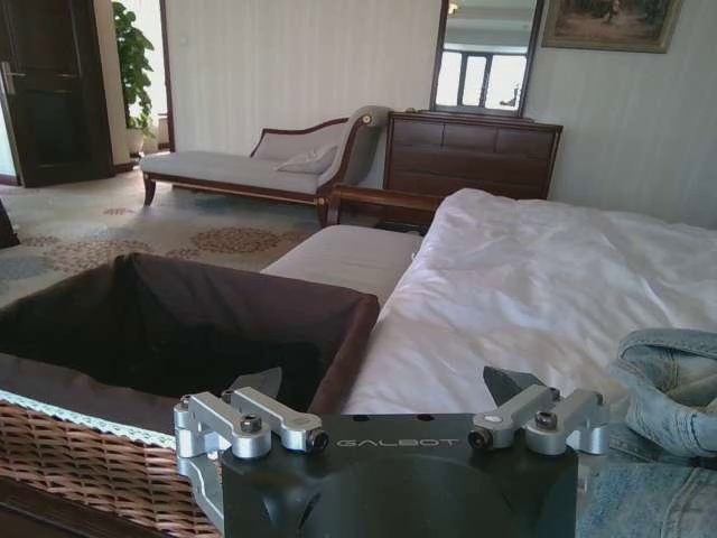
Q1. how far between the spot at pixel (571, 192) and the dark-lined wicker basket at (169, 335)
Round it. Don't use digits.
A1. Three hundred forty-one centimetres.

Q2. In this picture, how far from the camera is the dark-lined wicker basket at (169, 335)? Round it. Don't use digits.
A2. Seventy-one centimetres.

Q3. i need the depth for the spot at pixel (216, 105)
Round it. Don't use digits.
A3. Three hundred eighty-eight centimetres.

Q4. Report the depth value at the spot at pixel (571, 192). Round it. Don't use digits.
A4. Three hundred forty centimetres.

Q5. Give me the depth of the spot at pixel (701, 249). Round it. Don't use digits.
A5. One hundred twenty-one centimetres.

Q6. Please tell me the depth of the spot at pixel (73, 30) as seen from the camera. Round it. Don't use digits.
A6. Three hundred eighty-six centimetres.

